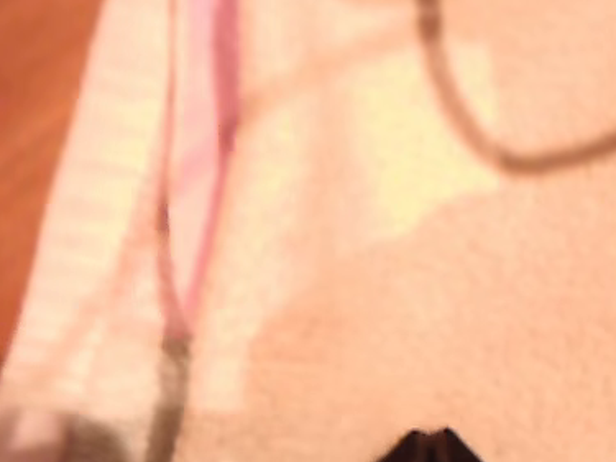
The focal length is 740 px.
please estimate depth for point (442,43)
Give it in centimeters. 13.9 centimetres
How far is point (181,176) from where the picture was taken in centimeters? 13.2 centimetres
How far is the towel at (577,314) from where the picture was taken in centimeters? 13.5 centimetres
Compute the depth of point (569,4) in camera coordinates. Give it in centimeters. 14.2 centimetres
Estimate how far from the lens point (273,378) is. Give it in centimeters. 12.5 centimetres
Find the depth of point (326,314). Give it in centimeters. 12.9 centimetres
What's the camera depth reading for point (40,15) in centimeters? 14.1 centimetres
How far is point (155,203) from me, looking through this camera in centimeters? 13.3 centimetres
